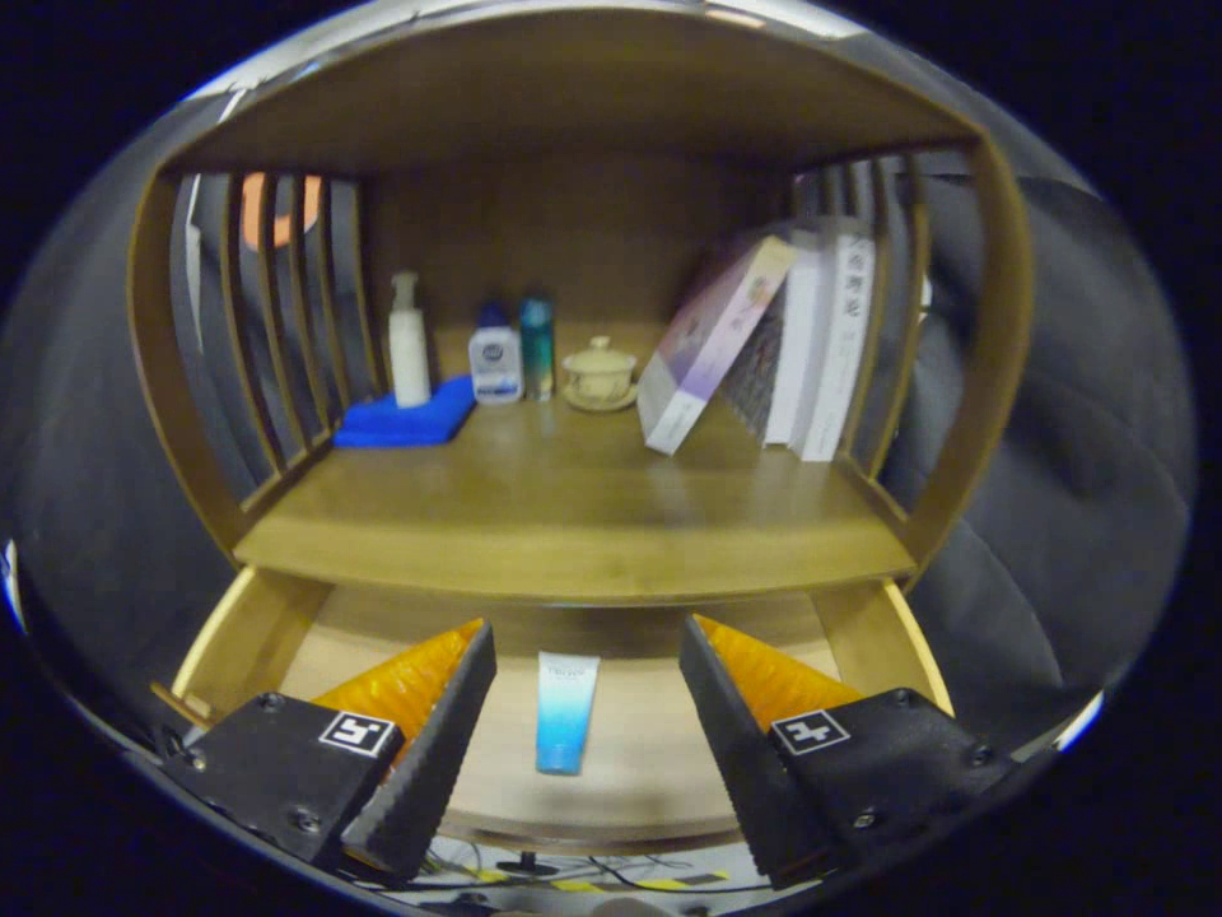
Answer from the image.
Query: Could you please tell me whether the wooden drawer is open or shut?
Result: The wooden drawer is open.
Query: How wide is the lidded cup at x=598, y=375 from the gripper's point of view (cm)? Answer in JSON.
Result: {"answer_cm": 7.9}
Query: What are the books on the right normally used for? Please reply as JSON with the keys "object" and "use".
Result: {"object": "books", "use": "reading"}
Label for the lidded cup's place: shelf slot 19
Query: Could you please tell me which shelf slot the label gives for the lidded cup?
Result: The label gives shelf slot 19 for the lidded cup.
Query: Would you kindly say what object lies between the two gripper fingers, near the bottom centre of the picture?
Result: It is a blue and white squeeze tube.
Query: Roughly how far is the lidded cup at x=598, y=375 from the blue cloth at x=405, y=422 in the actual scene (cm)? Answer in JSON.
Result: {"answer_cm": 21.6}
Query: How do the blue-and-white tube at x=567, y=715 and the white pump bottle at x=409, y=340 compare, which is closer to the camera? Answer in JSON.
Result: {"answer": "blue-and-white tube"}
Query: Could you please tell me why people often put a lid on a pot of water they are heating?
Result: A lid keeps the heat in, so the water boils sooner.
